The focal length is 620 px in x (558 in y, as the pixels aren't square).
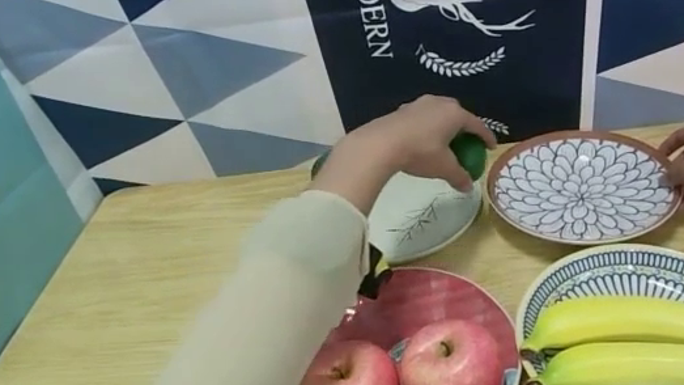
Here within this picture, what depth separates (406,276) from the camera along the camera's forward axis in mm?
610

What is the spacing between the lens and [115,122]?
2.632ft

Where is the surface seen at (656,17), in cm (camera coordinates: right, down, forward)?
(34.4, -21.3, 62.5)

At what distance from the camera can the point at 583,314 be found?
0.506 metres

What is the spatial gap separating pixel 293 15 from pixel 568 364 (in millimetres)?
477

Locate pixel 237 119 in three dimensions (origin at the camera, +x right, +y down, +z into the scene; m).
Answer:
(-0.127, -0.101, 0.795)

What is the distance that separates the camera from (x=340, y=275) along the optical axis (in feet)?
1.419

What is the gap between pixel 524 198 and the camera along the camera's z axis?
0.674 meters

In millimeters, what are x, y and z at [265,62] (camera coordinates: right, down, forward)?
(-87, -166, 726)

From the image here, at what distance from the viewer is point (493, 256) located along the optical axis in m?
0.633

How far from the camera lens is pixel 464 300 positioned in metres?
0.566

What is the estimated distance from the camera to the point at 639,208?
0.617m

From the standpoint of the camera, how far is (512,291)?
0.589 metres

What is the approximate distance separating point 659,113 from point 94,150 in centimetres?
72.6

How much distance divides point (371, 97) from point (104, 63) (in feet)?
0.985
